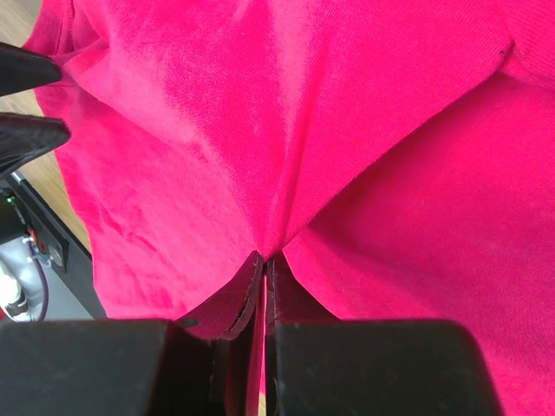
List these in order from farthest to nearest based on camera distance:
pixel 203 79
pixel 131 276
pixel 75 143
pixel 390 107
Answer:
pixel 131 276, pixel 75 143, pixel 203 79, pixel 390 107

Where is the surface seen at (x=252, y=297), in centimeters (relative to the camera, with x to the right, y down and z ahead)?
(-0.7, 2.3, 9.2)

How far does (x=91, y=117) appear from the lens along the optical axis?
0.231 m

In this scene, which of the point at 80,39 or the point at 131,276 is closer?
the point at 80,39

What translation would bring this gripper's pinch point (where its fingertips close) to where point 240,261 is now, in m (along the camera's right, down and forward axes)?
(-0.018, 0.012, 0.060)

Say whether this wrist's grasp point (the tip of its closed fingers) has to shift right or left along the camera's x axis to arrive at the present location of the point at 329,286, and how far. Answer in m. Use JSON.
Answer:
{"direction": "right", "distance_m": 0.030}

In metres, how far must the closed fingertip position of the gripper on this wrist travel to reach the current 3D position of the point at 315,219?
0.028

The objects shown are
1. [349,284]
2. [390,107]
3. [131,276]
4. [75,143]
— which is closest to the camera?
[390,107]

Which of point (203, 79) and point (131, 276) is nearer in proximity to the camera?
point (203, 79)

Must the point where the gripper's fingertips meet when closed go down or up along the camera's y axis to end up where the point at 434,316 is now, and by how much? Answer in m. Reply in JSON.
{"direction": "down", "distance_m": 0.026}

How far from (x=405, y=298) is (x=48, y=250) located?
462 mm

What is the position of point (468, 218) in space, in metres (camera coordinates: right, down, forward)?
(0.065, 0.003, 0.116)

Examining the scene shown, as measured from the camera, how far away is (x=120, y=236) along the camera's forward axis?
28.4 cm

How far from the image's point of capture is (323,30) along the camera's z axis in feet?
0.343

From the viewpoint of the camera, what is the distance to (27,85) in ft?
0.639

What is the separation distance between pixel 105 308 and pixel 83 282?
142 mm

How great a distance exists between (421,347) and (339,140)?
3.42 inches

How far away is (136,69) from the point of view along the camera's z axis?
0.461 ft

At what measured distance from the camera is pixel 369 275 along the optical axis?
0.152 m

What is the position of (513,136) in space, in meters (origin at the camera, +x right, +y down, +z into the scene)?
(0.068, -0.022, 0.099)

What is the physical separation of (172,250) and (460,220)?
0.198m

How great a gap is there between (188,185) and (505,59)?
16.7 centimetres

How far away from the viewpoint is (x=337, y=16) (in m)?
0.102

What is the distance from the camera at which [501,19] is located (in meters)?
0.087

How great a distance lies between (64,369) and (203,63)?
0.116 meters

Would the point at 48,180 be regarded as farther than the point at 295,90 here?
Yes

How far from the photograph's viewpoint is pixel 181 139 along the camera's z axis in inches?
5.68
